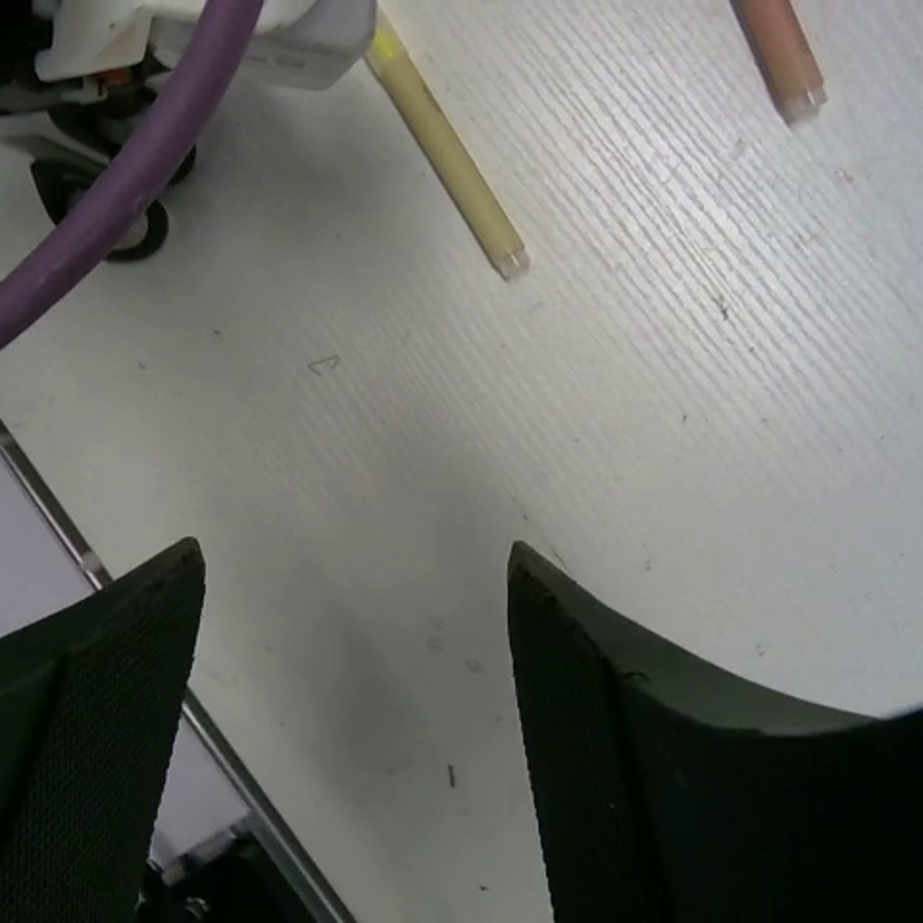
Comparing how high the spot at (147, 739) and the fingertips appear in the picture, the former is lower.
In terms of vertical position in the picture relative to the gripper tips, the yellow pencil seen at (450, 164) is further up.
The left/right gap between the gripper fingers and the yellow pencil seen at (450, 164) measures 0.027 m right.
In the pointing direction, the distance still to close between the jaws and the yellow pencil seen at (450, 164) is 0.156 m.
